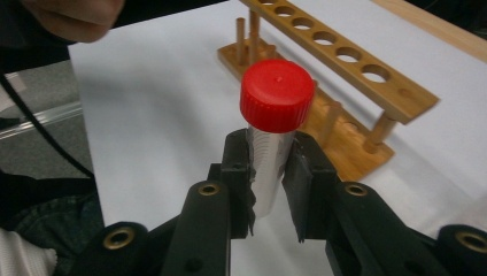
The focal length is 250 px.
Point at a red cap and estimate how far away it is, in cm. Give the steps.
Location: (278, 85)
Edge pixels: (266, 131), (284, 60)
Size in pixels = sqrt((284 - 266)^2 + (131 - 60)^2) = 73 px
Physical size ≈ 1.8 cm
Distance = focal length * physical size / size in pixels = 250 * 1.8 / 73 = 6.2 cm
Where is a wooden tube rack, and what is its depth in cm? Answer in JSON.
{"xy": [357, 152], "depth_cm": 23.9}
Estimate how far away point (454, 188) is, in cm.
23.3
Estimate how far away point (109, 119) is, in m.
0.287
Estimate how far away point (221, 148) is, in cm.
26.2
